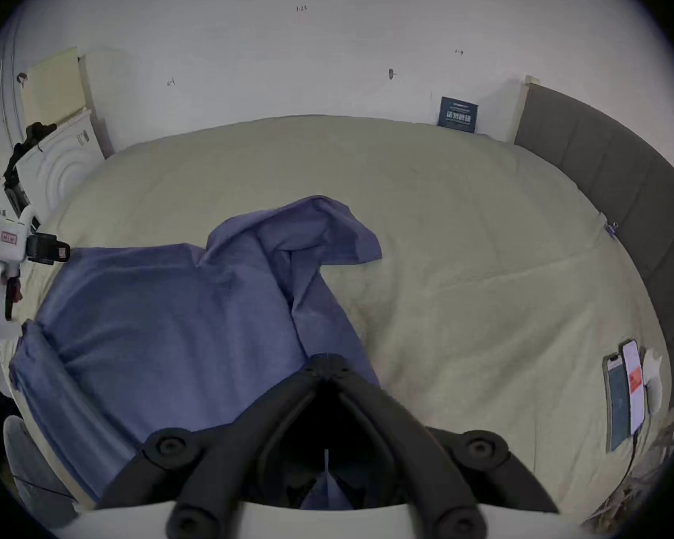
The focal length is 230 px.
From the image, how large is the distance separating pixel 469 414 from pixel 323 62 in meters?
1.020

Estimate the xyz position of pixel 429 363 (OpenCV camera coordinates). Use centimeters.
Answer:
(8.0, 8.2, 17.4)

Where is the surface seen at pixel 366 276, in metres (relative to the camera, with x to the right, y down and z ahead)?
(0.030, 0.007, 0.230)

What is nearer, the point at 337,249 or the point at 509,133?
the point at 337,249

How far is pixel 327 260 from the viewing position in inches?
9.13

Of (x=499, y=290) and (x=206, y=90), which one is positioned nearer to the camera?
(x=499, y=290)

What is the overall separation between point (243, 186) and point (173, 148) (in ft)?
1.846

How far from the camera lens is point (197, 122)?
2.501 feet

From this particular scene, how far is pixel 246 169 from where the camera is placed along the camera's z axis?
390 mm

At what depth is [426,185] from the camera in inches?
13.63

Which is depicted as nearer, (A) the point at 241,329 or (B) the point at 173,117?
(A) the point at 241,329

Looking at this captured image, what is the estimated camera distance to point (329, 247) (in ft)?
0.751

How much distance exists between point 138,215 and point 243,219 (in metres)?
0.293

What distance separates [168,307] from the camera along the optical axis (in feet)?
0.610

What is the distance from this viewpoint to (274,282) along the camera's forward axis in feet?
0.636

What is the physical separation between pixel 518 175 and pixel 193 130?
1276mm

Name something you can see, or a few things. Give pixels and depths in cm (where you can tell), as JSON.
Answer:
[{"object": "shirt", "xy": [164, 321], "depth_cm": 17.8}, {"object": "grey headboard", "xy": [629, 183]}]

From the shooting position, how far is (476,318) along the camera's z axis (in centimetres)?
19.7
